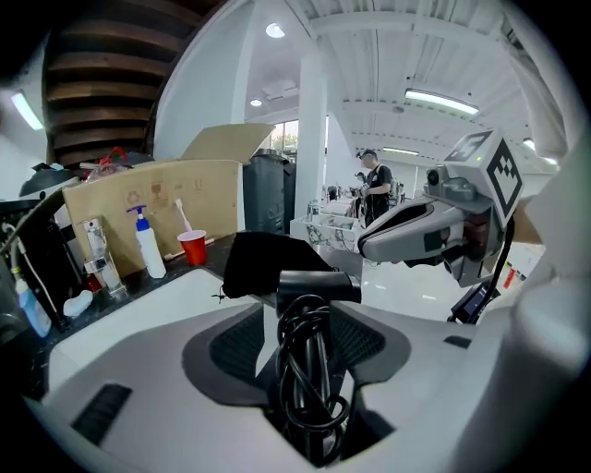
What's the camera's distance to the hair dryer @ (319, 285) in mm? Answer in JSON.
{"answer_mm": 176}
What's the camera's distance to the surface at (268, 194) in mm? Answer in JSON.
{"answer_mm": 1090}
What's the camera's distance to the surface at (290, 200) in mm? Answer in JSON.
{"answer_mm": 1506}
What's the camera's distance to the surface at (273, 318) in mm? Answer in JSON.
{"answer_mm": 207}
What's the camera's distance to the surface at (209, 151) in mm? Answer in JSON.
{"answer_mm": 556}
What's the camera's distance to the surface at (277, 180) in mm? Answer in JSON.
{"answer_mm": 1176}
How much distance separates the camera from the surface at (417, 156) in mm? Answer in JSON.
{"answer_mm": 3655}
